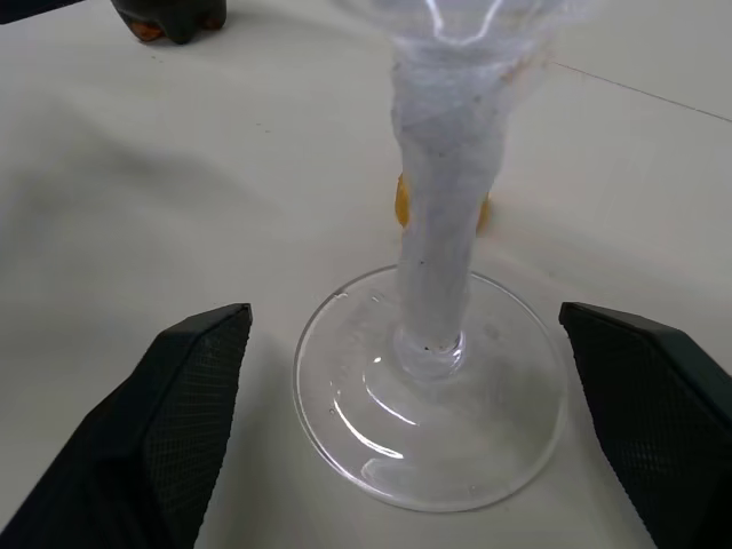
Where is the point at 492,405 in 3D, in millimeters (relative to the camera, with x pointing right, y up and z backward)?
(32, -31, -107)

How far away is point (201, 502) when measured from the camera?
0.231ft

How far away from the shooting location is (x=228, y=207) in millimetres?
165

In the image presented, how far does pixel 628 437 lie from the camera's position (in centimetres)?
7.5

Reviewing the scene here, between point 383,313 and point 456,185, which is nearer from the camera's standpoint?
point 456,185

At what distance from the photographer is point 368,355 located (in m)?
0.12

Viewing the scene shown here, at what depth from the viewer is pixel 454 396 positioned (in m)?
0.11

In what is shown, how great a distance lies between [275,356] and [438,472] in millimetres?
50

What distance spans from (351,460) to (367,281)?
0.05 m

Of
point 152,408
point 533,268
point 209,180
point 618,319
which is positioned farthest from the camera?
point 209,180

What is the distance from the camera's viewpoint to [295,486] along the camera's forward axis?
3.81 inches

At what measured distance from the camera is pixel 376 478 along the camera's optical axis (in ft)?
0.32

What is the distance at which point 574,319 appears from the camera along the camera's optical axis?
93 millimetres

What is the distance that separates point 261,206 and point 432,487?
0.362ft

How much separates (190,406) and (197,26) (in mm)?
271

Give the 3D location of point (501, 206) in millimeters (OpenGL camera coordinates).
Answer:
(48, 23, -154)

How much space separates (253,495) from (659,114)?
0.718ft

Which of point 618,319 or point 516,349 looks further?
point 516,349

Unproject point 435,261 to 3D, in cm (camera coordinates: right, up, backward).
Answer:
(1.2, 0.2, -7.1)

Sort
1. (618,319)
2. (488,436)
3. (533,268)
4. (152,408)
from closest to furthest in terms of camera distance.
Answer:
(152,408) < (618,319) < (488,436) < (533,268)

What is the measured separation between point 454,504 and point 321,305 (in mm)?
61

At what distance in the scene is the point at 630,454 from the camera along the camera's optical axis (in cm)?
7.4

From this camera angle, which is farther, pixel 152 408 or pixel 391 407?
pixel 391 407
